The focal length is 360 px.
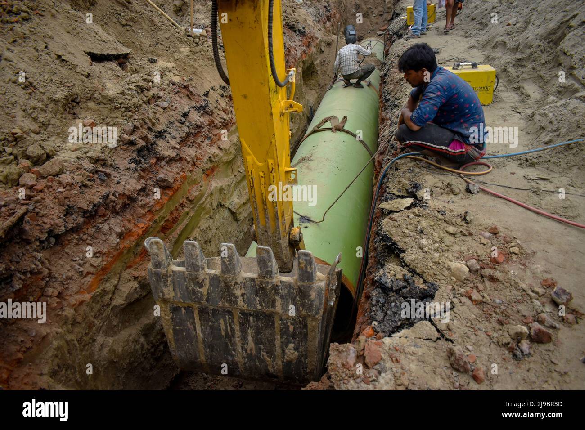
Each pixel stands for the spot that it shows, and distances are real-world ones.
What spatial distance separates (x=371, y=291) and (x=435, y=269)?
55 cm

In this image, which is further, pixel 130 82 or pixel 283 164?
pixel 130 82

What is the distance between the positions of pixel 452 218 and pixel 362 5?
1218 centimetres

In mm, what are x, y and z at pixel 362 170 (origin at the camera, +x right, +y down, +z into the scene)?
(922, -580, 4664)

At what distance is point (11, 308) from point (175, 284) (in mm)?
1132

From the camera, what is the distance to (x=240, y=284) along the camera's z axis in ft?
8.70

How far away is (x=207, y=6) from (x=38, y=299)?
6328 mm

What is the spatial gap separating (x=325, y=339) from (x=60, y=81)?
3749mm

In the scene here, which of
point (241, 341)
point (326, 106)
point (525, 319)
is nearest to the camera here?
point (525, 319)

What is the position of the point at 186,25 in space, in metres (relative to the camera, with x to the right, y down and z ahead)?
(-1.85, -3.32, 6.24)

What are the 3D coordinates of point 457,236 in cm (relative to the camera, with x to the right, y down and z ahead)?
(146, 19, 314)

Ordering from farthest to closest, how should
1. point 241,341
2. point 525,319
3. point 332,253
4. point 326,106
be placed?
point 326,106
point 332,253
point 241,341
point 525,319

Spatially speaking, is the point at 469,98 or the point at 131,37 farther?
the point at 131,37

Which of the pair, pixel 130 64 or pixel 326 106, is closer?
pixel 130 64

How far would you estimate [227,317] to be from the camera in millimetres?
2797

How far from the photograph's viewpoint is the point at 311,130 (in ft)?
19.7

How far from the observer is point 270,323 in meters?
2.75

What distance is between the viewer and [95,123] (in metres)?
3.69

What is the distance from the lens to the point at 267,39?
7.34ft

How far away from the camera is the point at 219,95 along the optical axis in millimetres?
5016

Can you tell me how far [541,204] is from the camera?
350 centimetres

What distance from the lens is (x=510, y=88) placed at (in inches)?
224

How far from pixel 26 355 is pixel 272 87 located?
2539mm
